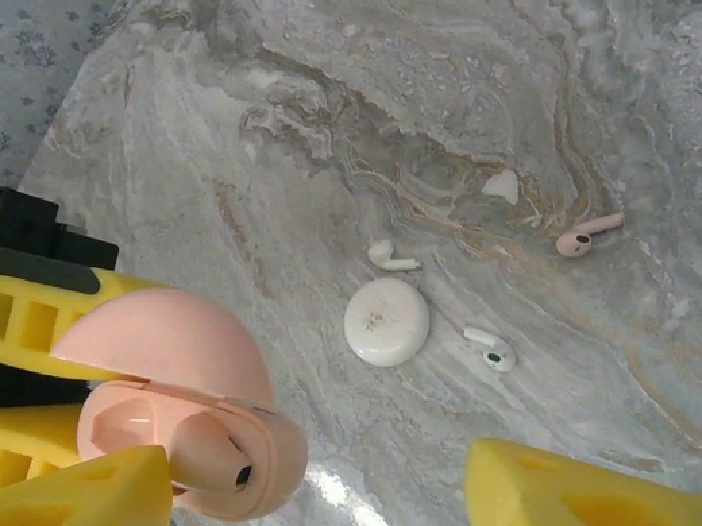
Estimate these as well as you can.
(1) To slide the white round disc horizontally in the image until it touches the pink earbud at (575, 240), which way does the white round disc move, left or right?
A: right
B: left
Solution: A
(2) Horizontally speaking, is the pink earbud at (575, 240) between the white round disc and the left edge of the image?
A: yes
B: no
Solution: B
